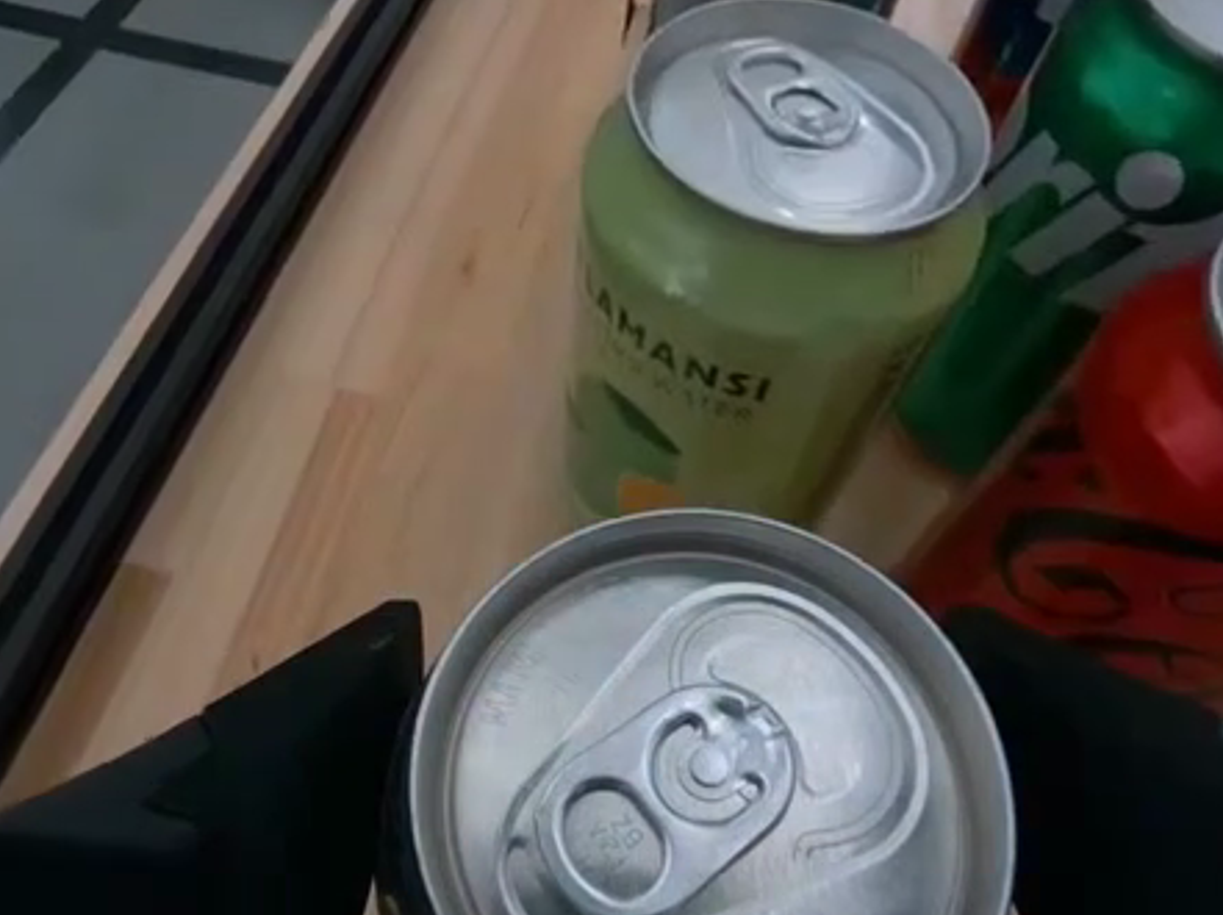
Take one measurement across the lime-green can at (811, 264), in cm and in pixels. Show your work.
Actual size ≈ 5.9 cm
Edges: (582, 250), (969, 275)
Apparent size = √((969 − 582)² + (275 − 250)²) = 388 px
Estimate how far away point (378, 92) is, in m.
0.377
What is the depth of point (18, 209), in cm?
137.3
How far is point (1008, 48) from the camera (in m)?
0.233
